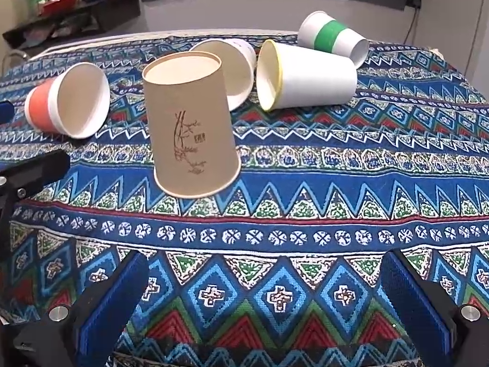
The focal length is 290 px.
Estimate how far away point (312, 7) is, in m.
1.048
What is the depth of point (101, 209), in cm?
19.3
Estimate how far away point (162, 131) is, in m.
0.174
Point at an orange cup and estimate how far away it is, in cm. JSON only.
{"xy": [68, 100], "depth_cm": 23.4}
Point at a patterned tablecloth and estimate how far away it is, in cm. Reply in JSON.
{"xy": [355, 187], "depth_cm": 21.5}
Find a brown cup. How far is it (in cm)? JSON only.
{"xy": [190, 126], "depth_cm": 17.0}
